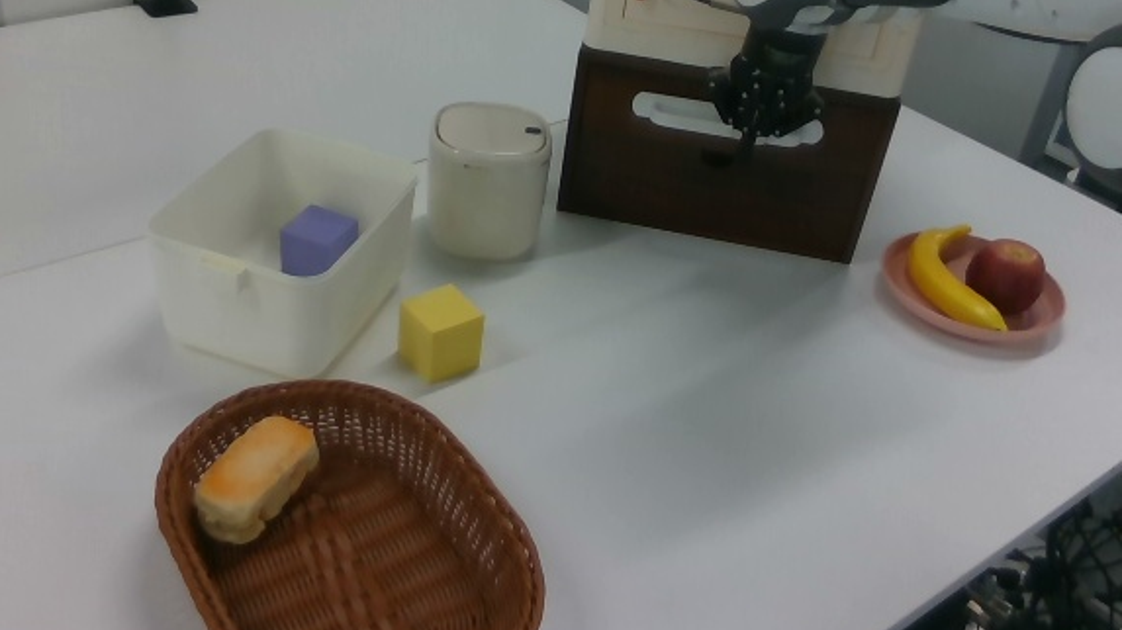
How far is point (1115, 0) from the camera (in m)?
0.727
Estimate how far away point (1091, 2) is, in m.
0.742
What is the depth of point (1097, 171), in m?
0.683
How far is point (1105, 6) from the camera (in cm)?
73.5
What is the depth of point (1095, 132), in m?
0.666
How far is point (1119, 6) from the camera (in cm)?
72.7
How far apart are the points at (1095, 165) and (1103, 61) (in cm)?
5.9
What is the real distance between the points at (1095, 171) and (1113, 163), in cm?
2.3
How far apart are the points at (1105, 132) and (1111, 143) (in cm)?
0.7
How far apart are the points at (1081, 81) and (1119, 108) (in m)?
0.038
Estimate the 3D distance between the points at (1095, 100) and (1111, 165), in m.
0.037
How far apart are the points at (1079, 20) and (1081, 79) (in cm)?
10.2
